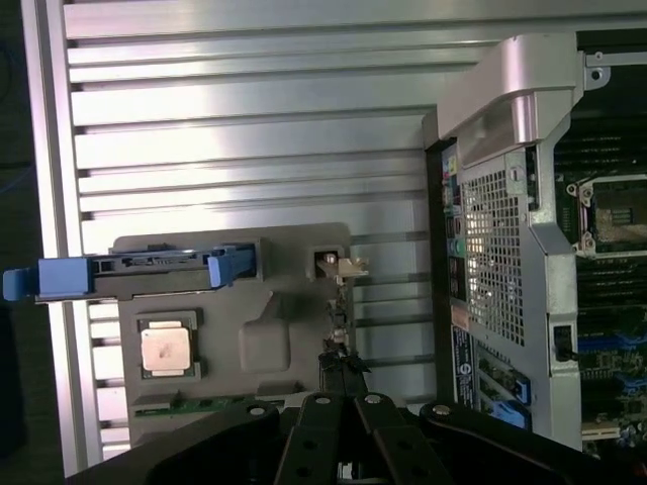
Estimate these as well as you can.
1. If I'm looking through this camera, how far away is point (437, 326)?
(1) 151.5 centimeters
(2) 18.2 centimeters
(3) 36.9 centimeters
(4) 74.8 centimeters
3
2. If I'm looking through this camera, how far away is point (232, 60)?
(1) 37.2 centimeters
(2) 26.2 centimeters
1
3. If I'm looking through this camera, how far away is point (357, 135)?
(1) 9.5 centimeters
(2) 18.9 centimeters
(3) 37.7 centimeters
3
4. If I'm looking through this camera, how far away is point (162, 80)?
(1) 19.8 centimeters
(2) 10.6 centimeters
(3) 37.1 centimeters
3
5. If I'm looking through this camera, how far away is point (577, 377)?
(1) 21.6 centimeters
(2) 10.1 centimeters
1
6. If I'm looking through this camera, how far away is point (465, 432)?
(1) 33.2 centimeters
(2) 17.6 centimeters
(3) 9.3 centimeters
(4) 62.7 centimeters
3
